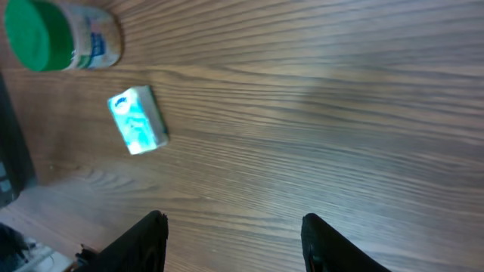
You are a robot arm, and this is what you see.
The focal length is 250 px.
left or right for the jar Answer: left
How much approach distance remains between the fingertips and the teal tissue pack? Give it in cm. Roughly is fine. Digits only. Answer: 19
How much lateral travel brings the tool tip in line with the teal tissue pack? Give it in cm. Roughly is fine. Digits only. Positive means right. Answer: -12
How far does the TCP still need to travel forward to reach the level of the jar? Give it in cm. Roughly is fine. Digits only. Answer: 17
